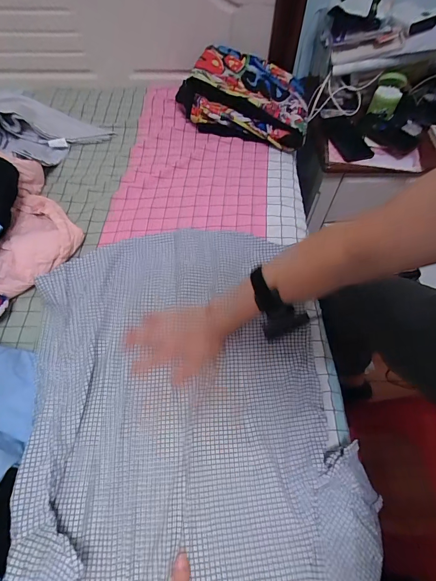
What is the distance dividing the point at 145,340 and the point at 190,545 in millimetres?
295

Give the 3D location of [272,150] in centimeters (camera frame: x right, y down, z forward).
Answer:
(13.5, -34.8, 78.9)

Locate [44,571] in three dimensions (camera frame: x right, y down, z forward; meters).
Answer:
(-0.206, 0.334, 0.377)

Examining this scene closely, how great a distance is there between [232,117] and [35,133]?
474 millimetres

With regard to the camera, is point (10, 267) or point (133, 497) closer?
point (133, 497)

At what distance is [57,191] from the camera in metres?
0.737

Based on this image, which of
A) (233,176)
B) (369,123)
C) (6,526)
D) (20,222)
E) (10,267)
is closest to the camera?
(6,526)

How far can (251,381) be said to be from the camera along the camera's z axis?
51.2cm

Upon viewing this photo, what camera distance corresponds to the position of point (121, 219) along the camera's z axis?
69.4 cm

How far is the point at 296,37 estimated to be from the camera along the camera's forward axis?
907mm

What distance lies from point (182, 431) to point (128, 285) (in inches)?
10.76

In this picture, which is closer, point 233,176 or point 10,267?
point 10,267

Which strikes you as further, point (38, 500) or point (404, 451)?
point (404, 451)

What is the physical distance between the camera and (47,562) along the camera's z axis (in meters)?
0.380

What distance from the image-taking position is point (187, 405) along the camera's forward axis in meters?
0.507

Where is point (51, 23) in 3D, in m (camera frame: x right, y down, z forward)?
(-0.438, -0.704, 0.835)

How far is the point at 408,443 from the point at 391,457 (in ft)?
0.211

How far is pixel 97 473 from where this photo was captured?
0.451 metres

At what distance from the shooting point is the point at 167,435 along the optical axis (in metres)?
0.489

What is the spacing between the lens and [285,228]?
67.6 cm

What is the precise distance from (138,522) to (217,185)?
2.127 feet

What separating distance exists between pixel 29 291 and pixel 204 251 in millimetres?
340

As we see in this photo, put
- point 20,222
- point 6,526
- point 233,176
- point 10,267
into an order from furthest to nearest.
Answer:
point 233,176
point 20,222
point 10,267
point 6,526
